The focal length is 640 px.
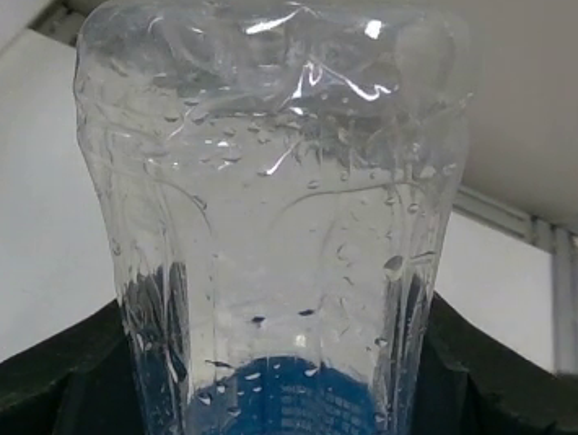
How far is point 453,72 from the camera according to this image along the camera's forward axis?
717mm

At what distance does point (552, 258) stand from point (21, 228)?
620mm

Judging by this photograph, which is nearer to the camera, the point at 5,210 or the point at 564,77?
the point at 5,210

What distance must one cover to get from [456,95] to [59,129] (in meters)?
0.444

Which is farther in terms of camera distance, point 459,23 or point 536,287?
point 536,287

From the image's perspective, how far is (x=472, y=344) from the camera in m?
0.095

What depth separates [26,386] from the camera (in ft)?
0.262

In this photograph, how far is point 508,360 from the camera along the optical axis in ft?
0.295

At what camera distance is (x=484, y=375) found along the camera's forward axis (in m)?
0.083

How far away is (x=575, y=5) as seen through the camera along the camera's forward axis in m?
0.651

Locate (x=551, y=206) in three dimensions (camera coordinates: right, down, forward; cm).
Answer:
(35.6, -1.5, 85.5)

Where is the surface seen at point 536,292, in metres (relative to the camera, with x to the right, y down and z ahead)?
(0.297, 0.090, 0.758)

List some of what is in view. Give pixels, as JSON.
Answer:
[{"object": "bottle", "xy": [280, 285]}]

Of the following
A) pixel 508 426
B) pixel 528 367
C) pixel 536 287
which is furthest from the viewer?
pixel 536 287

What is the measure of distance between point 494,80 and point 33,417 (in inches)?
29.35

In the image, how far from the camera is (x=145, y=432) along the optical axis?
111mm

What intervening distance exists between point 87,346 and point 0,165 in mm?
593

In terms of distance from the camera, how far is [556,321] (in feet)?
2.436
